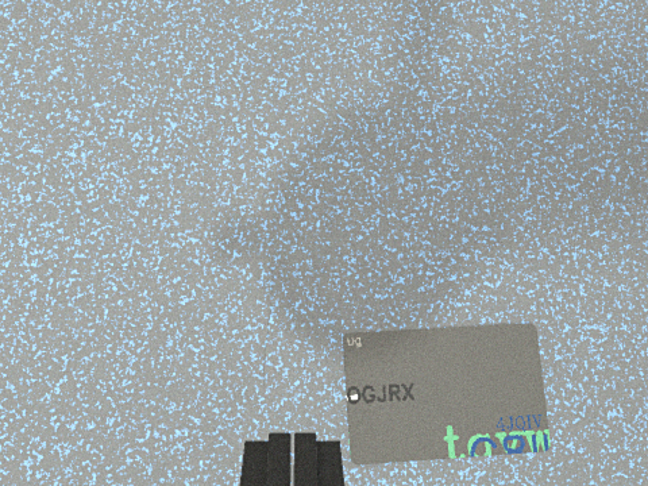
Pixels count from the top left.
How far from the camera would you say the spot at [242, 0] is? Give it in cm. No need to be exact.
28

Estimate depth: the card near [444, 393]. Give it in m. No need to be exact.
0.26

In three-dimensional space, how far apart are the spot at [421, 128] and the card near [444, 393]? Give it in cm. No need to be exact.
12

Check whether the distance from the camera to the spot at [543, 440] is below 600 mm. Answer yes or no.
yes

